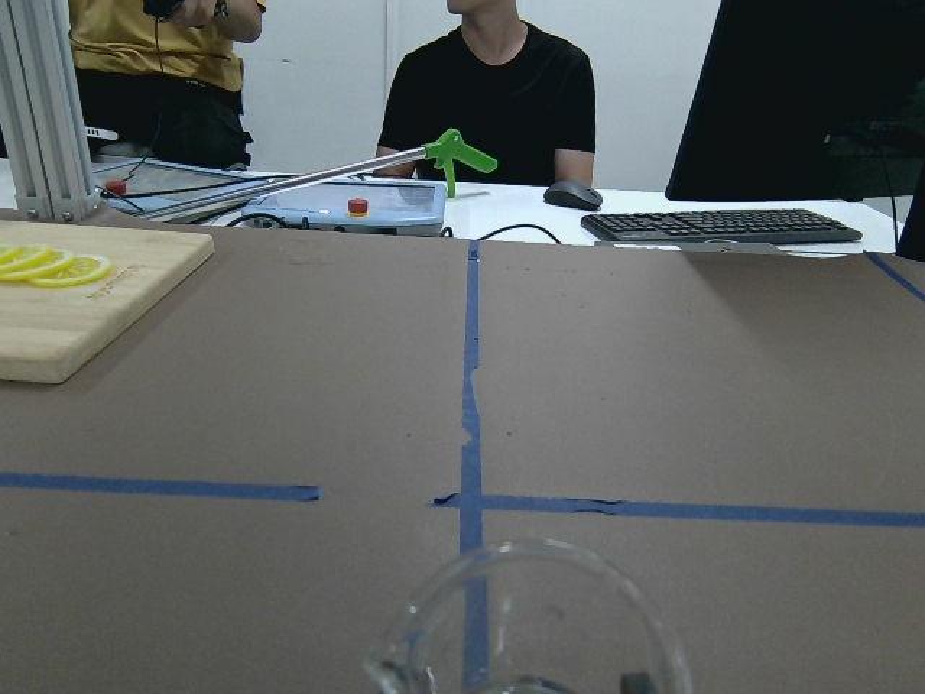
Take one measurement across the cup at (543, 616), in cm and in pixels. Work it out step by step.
Actual size: about 9.9 cm
Opposite edges: (398, 616), (659, 616)
Apparent size = 659 - 398 = 261 px
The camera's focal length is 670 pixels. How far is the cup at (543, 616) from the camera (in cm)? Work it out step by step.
Depth = focal length * actual size / apparent size = 670 * 9.9 / 261 = 25.4 cm
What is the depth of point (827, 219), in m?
1.15
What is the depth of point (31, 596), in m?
0.25
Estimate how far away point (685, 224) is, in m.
1.08
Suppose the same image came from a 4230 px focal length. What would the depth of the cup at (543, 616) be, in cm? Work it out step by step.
Depth = focal length * actual size / apparent size = 4230 * 9.9 / 261 = 160.4 cm
